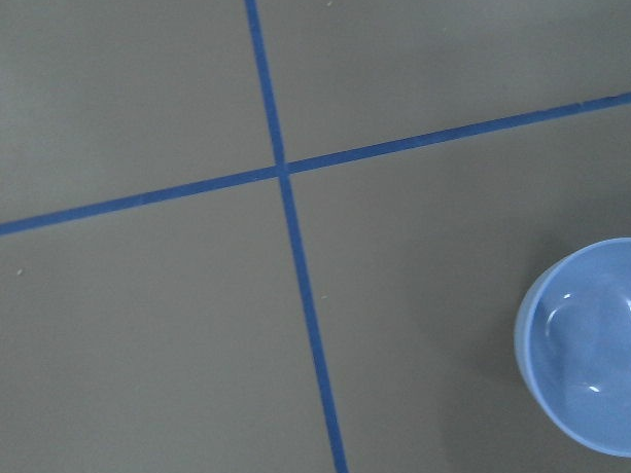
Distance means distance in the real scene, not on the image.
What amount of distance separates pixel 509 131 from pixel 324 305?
0.733 ft

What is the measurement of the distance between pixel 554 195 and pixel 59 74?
44.9 centimetres

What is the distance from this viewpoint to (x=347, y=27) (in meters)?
0.43

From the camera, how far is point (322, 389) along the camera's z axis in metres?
0.40

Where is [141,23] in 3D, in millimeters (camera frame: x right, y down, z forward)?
(-155, -191, 425)

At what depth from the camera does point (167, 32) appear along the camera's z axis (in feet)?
1.39

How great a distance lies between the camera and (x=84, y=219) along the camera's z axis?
41.1 cm

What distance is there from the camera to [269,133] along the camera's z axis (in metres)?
0.42

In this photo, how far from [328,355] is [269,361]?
0.05 m

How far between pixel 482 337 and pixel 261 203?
0.726 feet

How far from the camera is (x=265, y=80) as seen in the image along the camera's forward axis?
0.42 m

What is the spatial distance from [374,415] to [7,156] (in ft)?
1.27

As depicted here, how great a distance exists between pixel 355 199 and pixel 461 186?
93mm

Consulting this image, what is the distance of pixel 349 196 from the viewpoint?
1.365 feet

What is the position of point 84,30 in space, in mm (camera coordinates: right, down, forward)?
(-206, -184, 424)

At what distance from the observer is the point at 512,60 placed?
0.43 m

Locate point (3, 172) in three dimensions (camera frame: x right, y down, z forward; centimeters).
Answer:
(-27.2, -5.6, 41.3)

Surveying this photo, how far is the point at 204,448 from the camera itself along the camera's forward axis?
39.8cm
